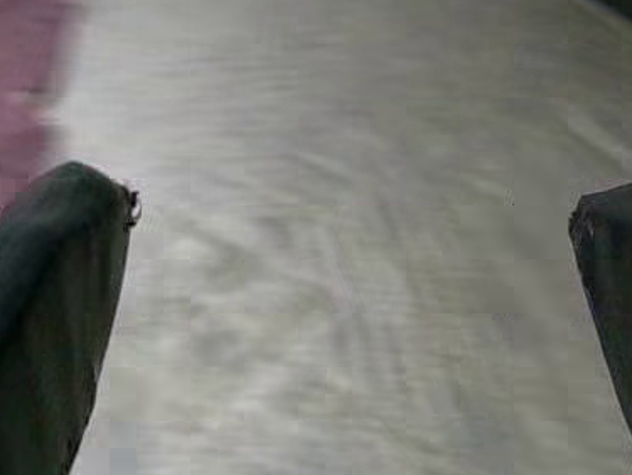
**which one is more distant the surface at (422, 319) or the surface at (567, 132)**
the surface at (567, 132)

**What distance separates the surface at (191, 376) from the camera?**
23.1 inches

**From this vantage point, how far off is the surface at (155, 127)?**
35.0 inches

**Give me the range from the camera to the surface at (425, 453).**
21.7 inches

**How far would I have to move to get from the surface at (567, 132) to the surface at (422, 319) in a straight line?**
18.2 inches

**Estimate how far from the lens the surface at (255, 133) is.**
35.4 inches

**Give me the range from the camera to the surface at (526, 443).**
22.4 inches

